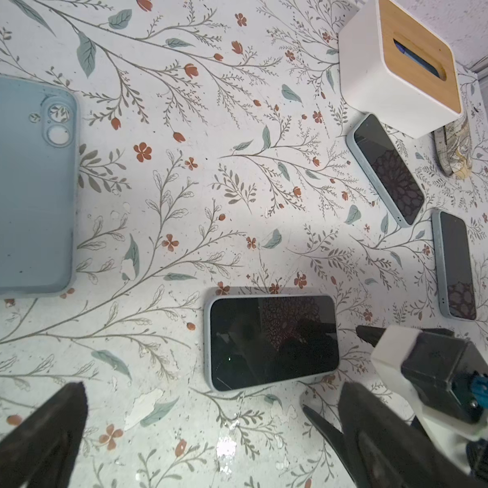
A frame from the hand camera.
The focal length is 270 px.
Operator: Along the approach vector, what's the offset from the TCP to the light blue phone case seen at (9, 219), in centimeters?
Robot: Along the gripper's pointing direction, the light blue phone case seen at (9, 219) lies ahead of the fingertips by 11cm.
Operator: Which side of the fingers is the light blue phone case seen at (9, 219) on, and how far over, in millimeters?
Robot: The left-right offset of the light blue phone case seen at (9, 219) with respect to the end effector is 144mm left.
